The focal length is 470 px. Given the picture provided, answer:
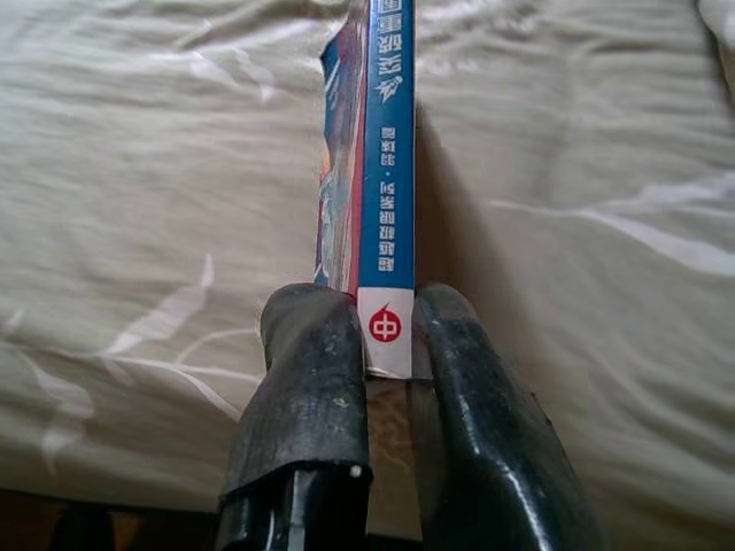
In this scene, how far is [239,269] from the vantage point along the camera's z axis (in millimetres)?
251

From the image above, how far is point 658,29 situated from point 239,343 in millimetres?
326

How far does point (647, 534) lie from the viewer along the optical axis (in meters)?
0.204

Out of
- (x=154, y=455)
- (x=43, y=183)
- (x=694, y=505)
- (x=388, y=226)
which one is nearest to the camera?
(x=388, y=226)

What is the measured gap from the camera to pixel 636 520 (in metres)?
0.204

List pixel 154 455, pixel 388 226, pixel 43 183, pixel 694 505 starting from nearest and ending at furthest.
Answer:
1. pixel 388 226
2. pixel 694 505
3. pixel 154 455
4. pixel 43 183

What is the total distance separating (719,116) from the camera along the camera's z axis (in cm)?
26.0

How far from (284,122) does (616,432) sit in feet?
0.821

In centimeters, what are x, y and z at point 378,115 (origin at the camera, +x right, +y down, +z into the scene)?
(0.3, -3.4, 10.3)

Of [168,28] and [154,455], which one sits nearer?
[154,455]

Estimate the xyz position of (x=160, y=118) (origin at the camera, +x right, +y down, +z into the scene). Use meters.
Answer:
(-0.133, -0.099, 0.301)

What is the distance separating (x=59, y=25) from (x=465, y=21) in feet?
0.983

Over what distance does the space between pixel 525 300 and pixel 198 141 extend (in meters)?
0.218

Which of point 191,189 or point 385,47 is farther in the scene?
point 191,189

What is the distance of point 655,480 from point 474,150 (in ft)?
0.617

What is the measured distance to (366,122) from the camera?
4.04 inches

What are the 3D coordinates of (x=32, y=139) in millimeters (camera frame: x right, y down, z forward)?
(-218, -86, 302)

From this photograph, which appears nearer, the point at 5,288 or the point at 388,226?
the point at 388,226

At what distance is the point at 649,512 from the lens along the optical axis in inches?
7.95

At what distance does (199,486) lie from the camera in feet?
0.792

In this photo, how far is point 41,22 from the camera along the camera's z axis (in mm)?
346

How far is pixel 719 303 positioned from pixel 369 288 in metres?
0.213

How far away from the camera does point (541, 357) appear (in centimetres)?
21.8
